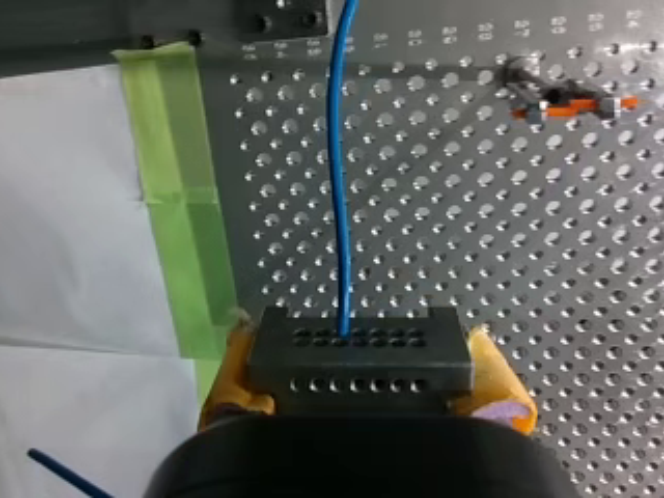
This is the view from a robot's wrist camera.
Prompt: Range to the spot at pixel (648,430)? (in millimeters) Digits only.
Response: 422

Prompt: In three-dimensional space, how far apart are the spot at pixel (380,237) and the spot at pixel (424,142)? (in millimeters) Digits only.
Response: 68

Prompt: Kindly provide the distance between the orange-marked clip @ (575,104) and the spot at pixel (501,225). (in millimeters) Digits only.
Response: 186

